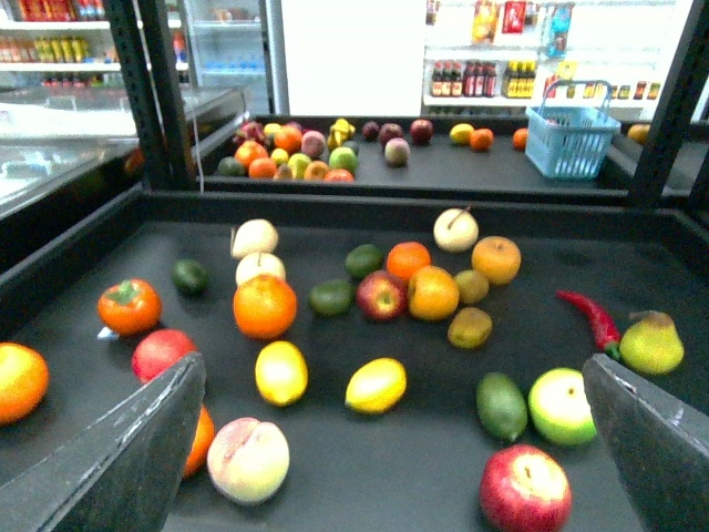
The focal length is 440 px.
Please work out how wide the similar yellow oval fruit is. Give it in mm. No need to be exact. 71 millimetres
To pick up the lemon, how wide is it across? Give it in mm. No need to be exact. 89 millimetres
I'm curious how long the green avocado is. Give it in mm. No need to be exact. 84 millimetres
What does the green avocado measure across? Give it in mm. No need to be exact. 58 millimetres
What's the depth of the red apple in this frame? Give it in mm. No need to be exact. 405 millimetres
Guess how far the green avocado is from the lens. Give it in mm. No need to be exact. 528 millimetres
